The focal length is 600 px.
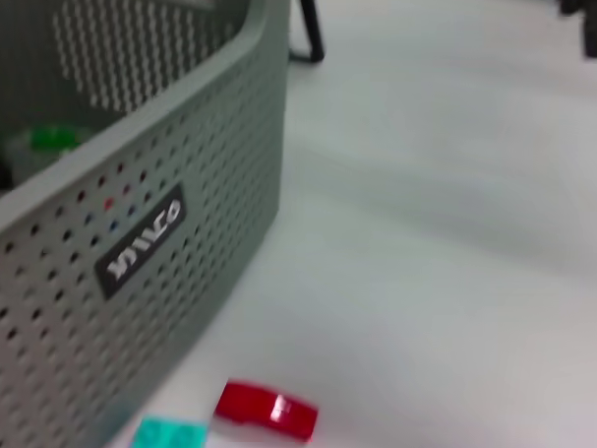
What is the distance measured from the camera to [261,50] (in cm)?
29.4

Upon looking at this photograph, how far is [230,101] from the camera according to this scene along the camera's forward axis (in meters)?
0.28

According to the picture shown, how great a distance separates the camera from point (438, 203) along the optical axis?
0.43 m

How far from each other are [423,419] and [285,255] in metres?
0.13

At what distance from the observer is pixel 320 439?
0.29 m

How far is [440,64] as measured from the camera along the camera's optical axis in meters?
0.61

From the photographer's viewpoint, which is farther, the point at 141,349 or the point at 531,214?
the point at 531,214

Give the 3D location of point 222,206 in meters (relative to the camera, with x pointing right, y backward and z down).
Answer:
(-0.039, -0.304, -0.009)

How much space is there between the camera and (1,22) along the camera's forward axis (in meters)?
0.42

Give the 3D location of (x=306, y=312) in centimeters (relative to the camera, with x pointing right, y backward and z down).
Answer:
(0.5, -34.7, 5.1)

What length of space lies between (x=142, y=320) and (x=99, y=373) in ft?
0.09

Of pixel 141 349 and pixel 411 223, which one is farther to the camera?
pixel 411 223

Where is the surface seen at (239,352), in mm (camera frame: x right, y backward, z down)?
(-32, -323, 70)

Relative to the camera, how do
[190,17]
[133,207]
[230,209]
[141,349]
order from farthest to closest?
[190,17], [230,209], [141,349], [133,207]

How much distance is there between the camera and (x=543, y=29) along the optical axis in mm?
695

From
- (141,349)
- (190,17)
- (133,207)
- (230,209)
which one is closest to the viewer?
(133,207)

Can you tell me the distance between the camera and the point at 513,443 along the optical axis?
0.29m

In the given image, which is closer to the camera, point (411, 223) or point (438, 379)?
point (438, 379)

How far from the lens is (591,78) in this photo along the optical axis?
1.970 ft

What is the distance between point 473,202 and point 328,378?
0.19m

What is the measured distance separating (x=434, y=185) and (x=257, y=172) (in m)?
0.17

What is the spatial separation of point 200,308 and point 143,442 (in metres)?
0.07

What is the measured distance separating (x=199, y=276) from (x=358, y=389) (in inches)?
3.95
